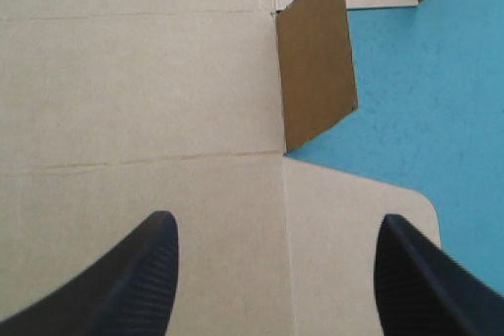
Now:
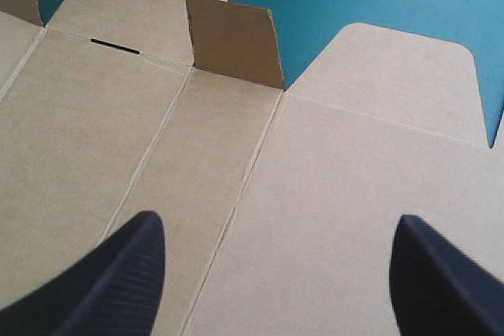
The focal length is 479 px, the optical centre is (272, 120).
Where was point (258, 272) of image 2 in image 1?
hidden
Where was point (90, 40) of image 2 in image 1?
out of view
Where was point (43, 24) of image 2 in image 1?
out of view
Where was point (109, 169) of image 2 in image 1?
out of view
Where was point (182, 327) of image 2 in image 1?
out of view
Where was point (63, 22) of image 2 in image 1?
out of view
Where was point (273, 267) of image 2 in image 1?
hidden
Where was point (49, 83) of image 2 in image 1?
out of view
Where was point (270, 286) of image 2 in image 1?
hidden
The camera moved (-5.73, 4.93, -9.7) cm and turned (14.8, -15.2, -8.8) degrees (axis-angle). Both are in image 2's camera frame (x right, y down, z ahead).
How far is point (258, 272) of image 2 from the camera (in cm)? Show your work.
In image 1: hidden, so can't triangulate
Depth ≈ 37.7 cm
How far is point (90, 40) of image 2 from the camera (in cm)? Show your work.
In image 1: out of view, so can't triangulate
Depth ≈ 50.2 cm
